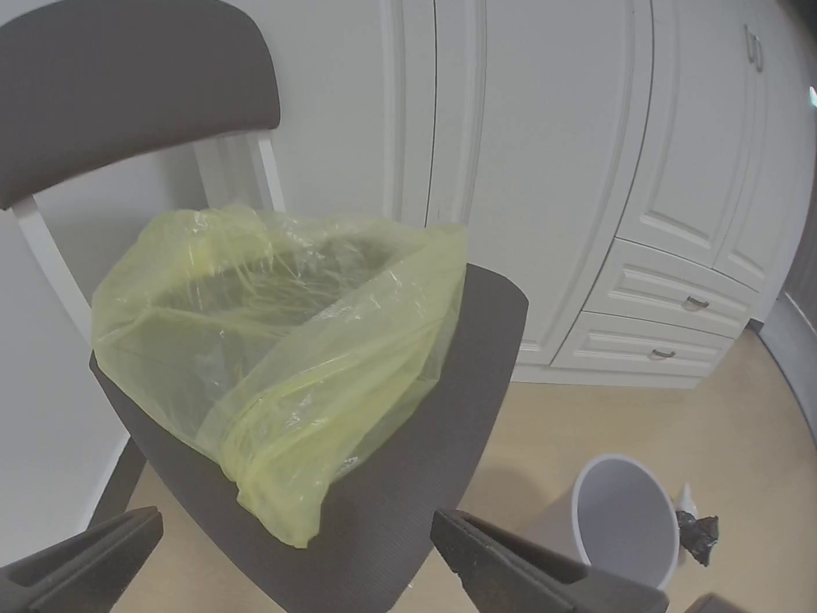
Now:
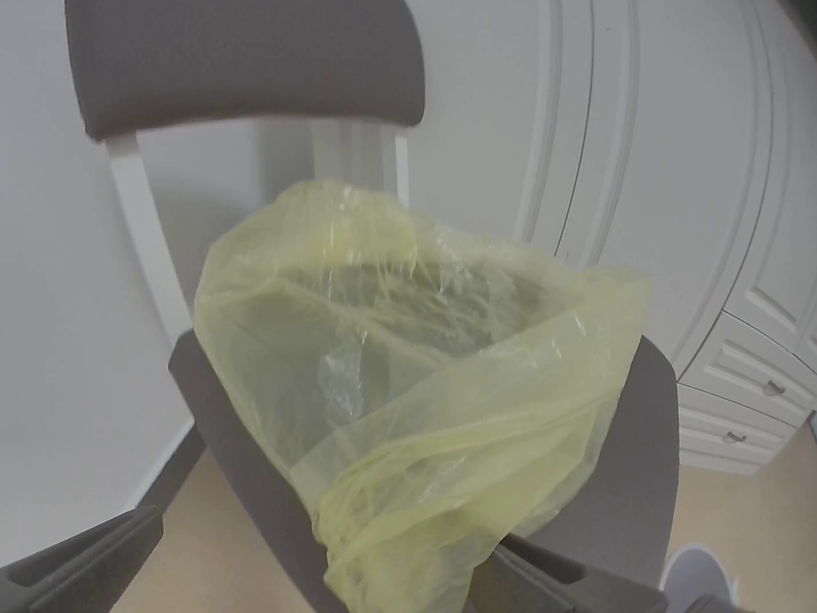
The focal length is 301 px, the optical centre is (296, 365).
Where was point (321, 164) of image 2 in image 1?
[207, 174]
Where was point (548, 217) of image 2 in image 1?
[414, 184]
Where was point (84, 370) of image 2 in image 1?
[32, 390]
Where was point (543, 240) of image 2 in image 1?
[413, 206]
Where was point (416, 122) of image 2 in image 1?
[276, 125]
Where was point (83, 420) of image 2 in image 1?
[39, 434]
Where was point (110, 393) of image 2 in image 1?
[58, 407]
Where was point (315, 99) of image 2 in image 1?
[170, 134]
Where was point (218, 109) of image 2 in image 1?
[90, 164]
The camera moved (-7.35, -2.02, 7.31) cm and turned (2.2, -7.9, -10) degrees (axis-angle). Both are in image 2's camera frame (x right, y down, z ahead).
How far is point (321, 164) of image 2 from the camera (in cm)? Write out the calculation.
Match in image 1: (207, 174)
Lens distortion: too large to triangulate
Estimated depth ≈ 42.9 cm
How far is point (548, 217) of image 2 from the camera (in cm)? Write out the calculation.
Match in image 1: (414, 184)
Lens distortion: too large to triangulate
Estimated depth ≈ 33.2 cm
